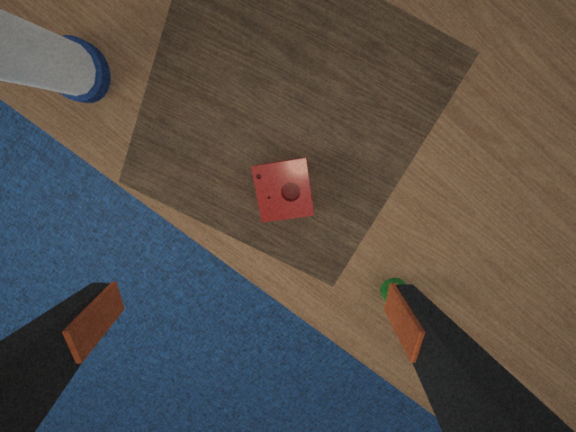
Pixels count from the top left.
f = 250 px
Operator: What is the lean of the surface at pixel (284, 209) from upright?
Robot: 90 deg
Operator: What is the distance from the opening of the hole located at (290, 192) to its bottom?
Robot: 0.02 metres
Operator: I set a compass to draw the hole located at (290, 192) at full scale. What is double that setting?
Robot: 0.03 metres
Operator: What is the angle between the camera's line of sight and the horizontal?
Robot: 74 deg
